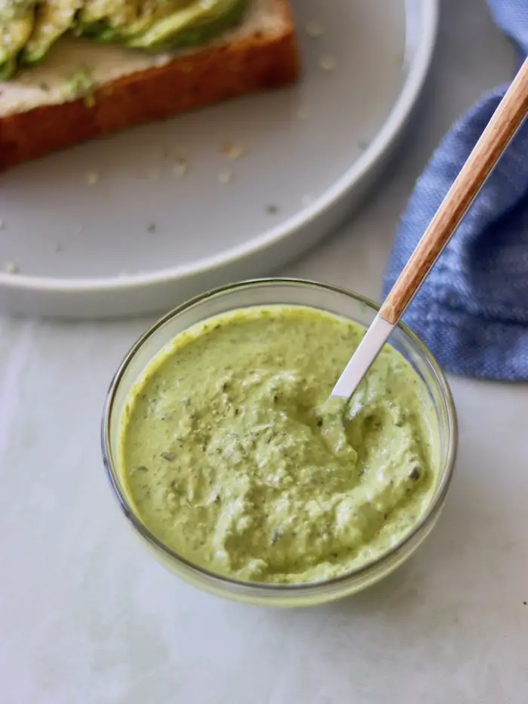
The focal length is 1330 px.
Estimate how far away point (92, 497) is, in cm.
43.4
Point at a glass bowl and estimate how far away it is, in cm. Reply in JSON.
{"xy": [280, 296], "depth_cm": 43.2}
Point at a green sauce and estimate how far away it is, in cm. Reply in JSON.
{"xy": [276, 447], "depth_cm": 38.8}
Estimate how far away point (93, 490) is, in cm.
43.5
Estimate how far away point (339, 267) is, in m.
0.476
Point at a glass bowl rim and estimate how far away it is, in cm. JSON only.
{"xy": [278, 588], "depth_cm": 36.5}
